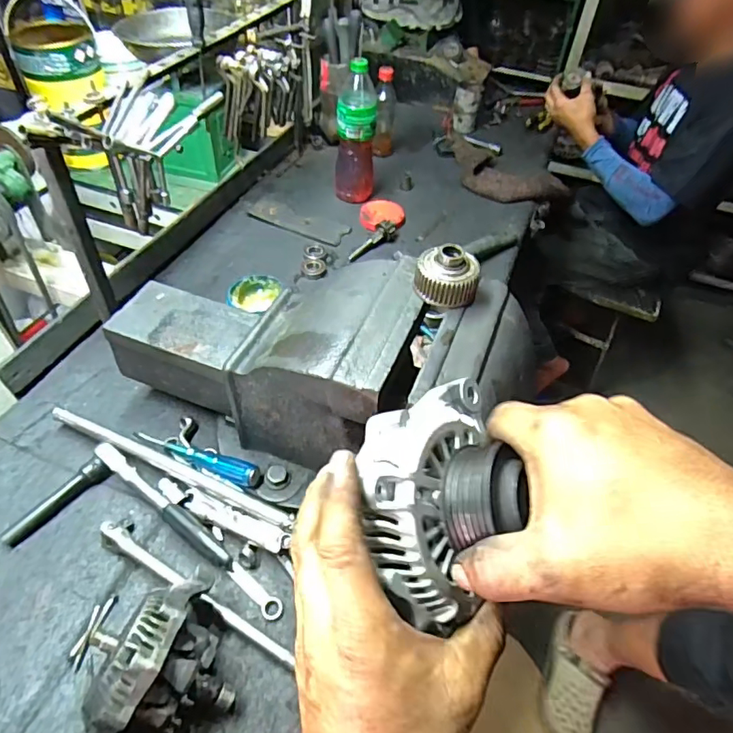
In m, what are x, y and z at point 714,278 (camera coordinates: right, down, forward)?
(1.160, -0.294, 1.730)

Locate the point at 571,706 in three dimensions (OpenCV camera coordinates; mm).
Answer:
(443, 732, 1120)

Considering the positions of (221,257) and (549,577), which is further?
(221,257)

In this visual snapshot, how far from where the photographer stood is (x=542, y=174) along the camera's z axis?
3.624 ft

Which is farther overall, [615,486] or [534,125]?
[534,125]

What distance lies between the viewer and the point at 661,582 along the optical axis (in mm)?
209

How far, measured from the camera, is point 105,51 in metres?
1.033

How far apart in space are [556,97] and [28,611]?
122.0cm

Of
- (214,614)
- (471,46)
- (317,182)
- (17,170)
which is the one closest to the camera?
(214,614)

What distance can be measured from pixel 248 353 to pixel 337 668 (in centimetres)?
38.1

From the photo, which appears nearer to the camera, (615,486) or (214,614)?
(615,486)

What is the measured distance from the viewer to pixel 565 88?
1.069 metres

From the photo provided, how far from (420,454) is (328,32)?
102.9cm

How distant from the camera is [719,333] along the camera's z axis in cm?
170.2

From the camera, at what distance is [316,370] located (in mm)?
470

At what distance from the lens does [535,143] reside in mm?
1192

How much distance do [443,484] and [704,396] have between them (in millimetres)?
1789

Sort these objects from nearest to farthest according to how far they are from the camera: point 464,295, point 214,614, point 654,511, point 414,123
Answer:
point 654,511, point 464,295, point 214,614, point 414,123

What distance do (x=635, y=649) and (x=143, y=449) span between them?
100.1 cm

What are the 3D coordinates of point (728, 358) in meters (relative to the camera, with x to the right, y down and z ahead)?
(1.168, -0.025, 1.676)

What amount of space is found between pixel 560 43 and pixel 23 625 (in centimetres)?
190.2

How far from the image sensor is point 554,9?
1.545 meters

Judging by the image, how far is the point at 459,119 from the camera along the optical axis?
118.6 cm
